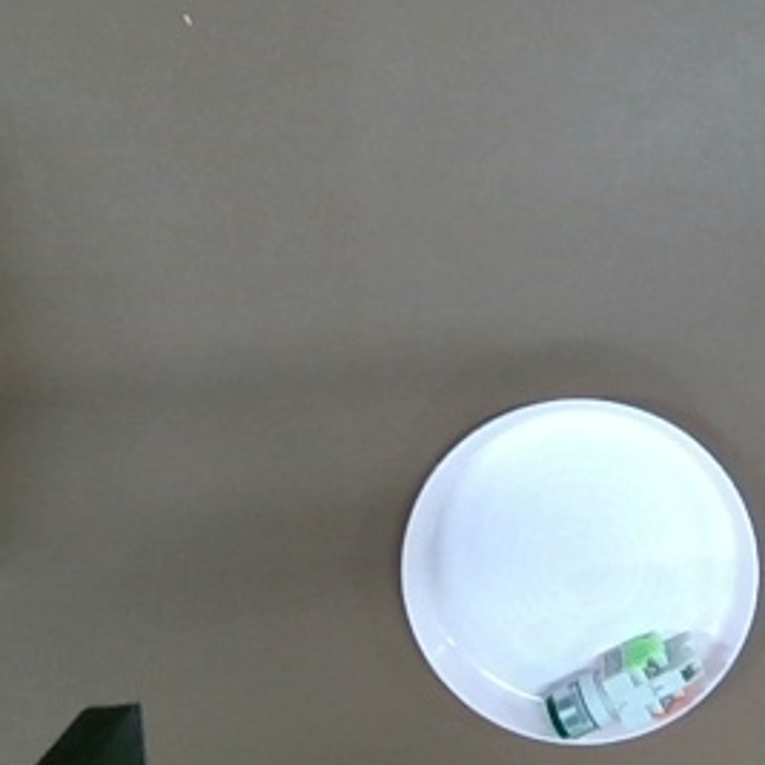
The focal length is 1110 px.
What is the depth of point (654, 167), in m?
0.569
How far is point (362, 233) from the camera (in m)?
0.578
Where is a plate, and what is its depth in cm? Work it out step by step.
Location: (580, 528)
Edges: (402, 571), (757, 571)
Apparent size = 757 - 402 = 355 px
Real size ~ 18.5 cm
Depth = focal length * real size / apparent size = 1110 * 18.5 / 355 = 57.8 cm
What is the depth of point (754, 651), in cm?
59.3
